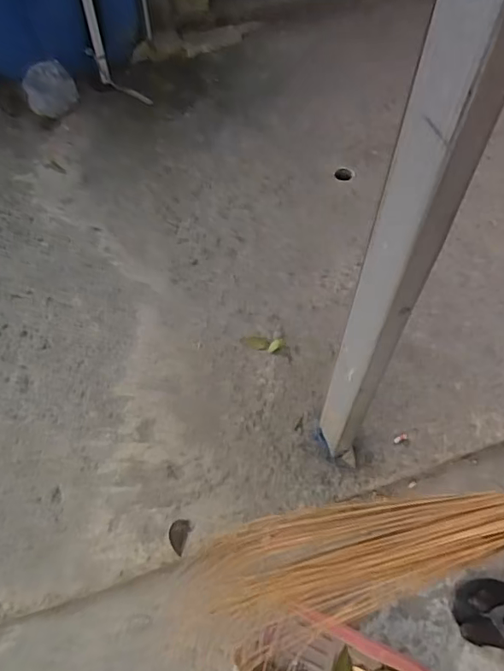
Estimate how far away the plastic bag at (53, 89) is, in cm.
164.0
